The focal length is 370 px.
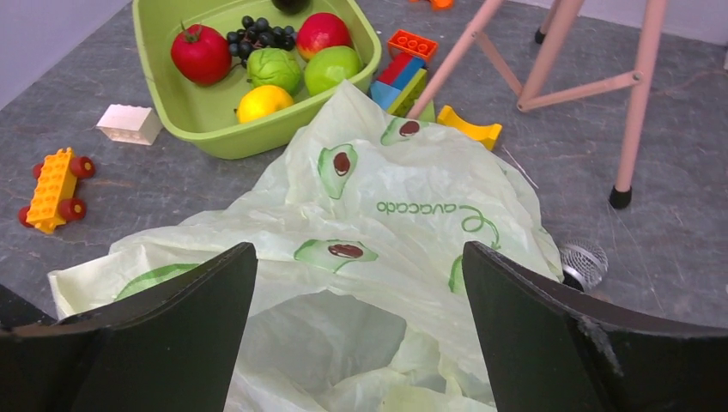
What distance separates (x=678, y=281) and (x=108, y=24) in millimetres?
899

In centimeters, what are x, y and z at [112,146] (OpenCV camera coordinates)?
(-34.4, -8.4, 50.7)

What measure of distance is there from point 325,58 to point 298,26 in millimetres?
193

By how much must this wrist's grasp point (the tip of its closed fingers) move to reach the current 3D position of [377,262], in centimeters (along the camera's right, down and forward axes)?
(1.0, 1.5, 6.9)

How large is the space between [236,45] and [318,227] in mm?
353

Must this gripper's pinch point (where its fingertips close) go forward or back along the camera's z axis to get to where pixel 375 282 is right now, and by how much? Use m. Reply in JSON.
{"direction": "forward", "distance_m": 0.058}

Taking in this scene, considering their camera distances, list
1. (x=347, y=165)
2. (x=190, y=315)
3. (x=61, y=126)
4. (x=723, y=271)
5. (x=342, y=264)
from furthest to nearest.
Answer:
(x=61, y=126), (x=723, y=271), (x=347, y=165), (x=342, y=264), (x=190, y=315)

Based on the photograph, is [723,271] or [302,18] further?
[302,18]

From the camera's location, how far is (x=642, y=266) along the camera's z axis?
37.9 cm

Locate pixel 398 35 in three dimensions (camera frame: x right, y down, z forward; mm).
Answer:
(51, -242, 521)

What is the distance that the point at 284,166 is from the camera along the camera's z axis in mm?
391

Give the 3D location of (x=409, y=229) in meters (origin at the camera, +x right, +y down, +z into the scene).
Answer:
(0.038, 0.018, 0.299)

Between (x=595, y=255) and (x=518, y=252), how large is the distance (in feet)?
0.407

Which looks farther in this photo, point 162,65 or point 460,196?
point 162,65

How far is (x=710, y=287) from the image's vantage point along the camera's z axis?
1.196 ft

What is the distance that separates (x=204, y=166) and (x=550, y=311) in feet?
1.553

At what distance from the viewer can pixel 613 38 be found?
1.766 ft

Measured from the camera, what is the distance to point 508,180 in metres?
0.306

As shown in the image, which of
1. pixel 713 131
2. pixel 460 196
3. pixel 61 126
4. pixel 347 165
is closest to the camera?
pixel 460 196

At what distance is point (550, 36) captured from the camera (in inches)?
14.52

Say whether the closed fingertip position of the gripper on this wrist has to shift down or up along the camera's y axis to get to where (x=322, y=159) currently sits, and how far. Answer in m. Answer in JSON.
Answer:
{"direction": "up", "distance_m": 0.062}

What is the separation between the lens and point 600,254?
13.55 inches

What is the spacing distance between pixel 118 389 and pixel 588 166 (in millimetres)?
494

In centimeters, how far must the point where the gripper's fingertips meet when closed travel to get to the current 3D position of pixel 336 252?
7.2

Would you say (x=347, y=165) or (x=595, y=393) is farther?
(x=347, y=165)

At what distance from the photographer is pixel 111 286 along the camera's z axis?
181mm

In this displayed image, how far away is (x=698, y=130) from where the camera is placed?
1.484 ft
